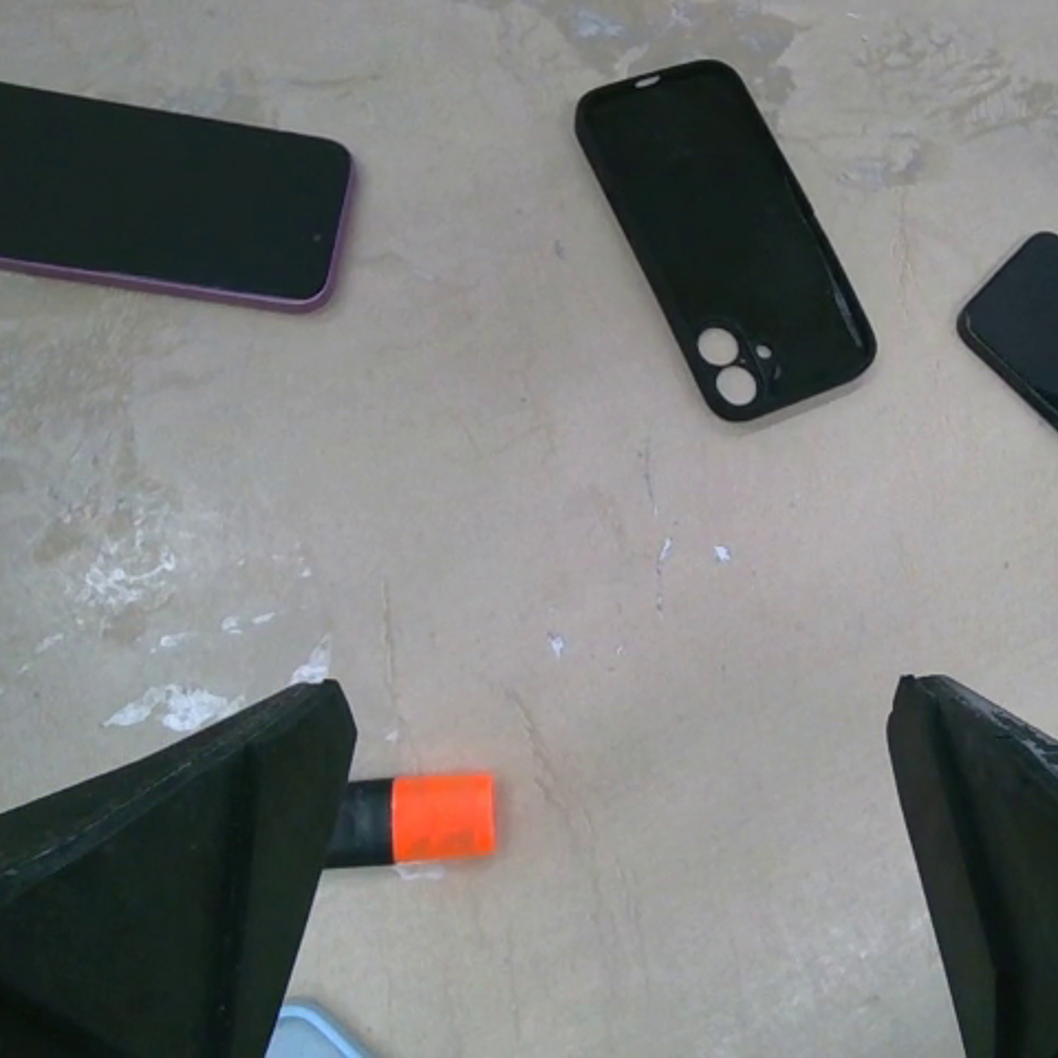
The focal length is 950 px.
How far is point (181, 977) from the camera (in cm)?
9.6
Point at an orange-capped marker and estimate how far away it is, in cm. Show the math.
Location: (422, 816)
Edges: (406, 779), (413, 861)
Apparent size = √((413 − 406)² + (861 − 779)²) = 82 px
Physical size ≈ 2.6 cm
Depth = focal length × physical size / apparent size = 950 × 2.6 / 82 = 30.1 cm
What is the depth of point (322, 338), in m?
0.35
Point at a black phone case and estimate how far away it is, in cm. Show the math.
Location: (732, 252)
Edges: (648, 76), (804, 397)
Apparent size = √((804 − 648)² + (397 − 76)²) = 357 px
Physical size ≈ 15.2 cm
Depth = focal length × physical size / apparent size = 950 × 15.2 / 357 = 40.4 cm
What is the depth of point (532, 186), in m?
0.38
